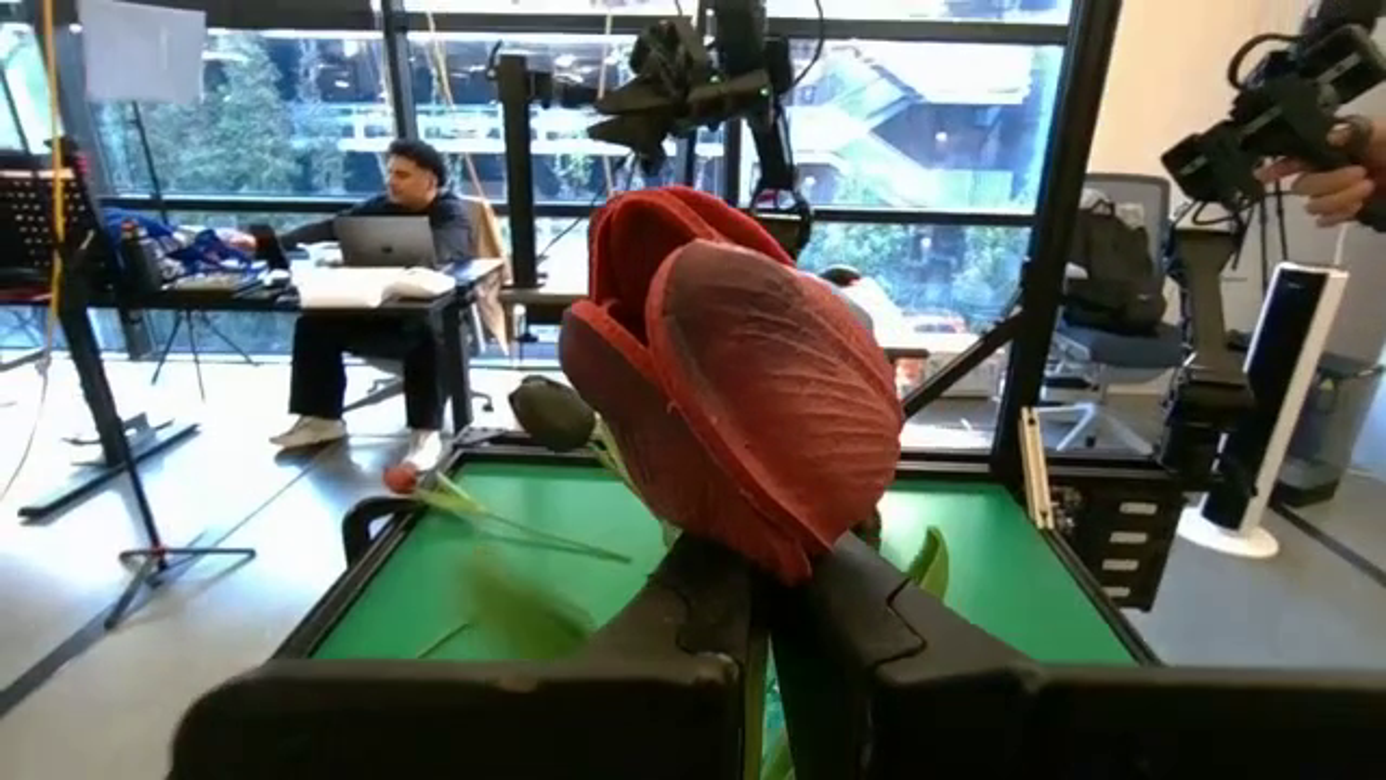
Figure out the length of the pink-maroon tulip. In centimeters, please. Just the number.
5.0
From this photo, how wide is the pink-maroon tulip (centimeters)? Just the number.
3.6
